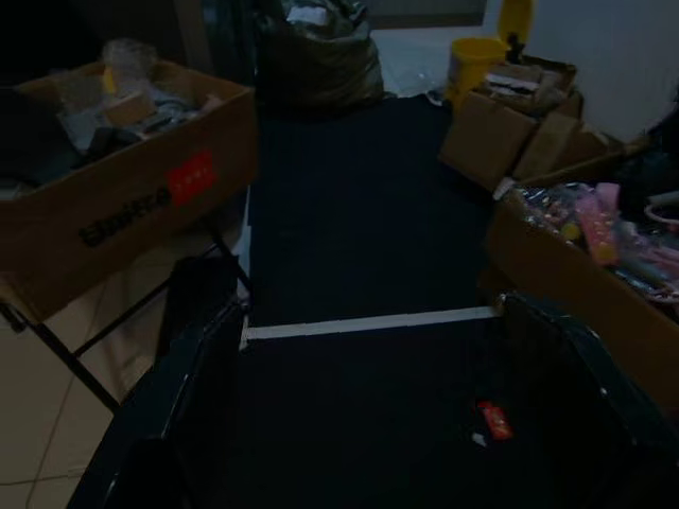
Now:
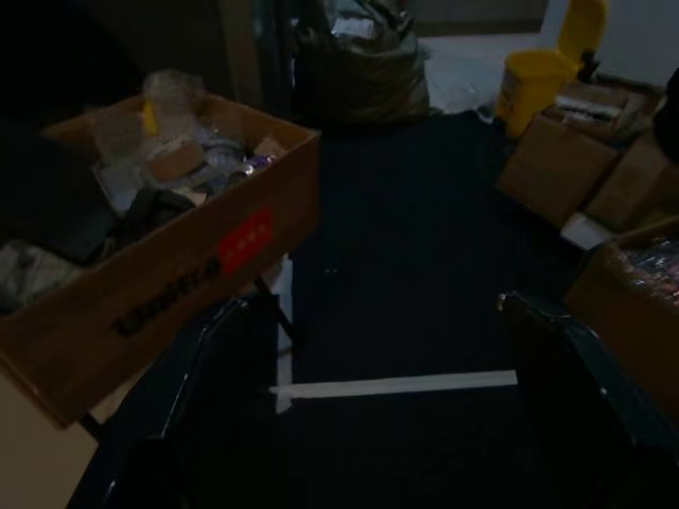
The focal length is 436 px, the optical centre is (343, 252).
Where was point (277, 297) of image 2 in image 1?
[237, 257]
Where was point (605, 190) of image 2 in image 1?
[526, 155]
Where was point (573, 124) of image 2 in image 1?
[499, 98]
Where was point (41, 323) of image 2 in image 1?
[17, 220]
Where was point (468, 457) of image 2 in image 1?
[400, 379]
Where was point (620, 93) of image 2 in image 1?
[536, 70]
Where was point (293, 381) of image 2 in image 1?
[250, 325]
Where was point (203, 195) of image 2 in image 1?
[152, 135]
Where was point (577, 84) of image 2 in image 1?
[505, 64]
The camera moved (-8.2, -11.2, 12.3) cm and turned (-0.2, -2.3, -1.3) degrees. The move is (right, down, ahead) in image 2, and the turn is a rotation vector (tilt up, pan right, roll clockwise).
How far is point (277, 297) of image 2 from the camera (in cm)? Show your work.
Match in image 1: (237, 257)
Lens distortion: small
Without the rotation = (237, 257) rotated by (0.2, 2.3, 1.3) degrees = (255, 253)
Shift in y = 253 - 297 = -44 px
Pixels from centre = 253 - 252 = 1 px
Depth = (focal length * move down - pixels from centre * move ahead) / shift = (436 * (-11.2) - 1 * 12.3) / (-44) = (-4883.2 - 12.3) / (-44) = -4895.5 / (-44) = 111.3 cm
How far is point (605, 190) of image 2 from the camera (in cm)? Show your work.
Match in image 1: (526, 155)
Lens distortion: small
Without the rotation = (526, 155) rotated by (0.2, 2.3, 1.3) degrees = (549, 156)
Shift in x = 549 - 605 = -56 px
Pixels from centre = 549 - 343 = 206 px
Depth = (focal length * move right - pixels from centre * move ahead) / shift = (436 * (-8.2) - 206 * 12.3) / (-56) = (-3575.2 - 2533.8) / (-56) = -6109 / (-56) = 109.1 cm
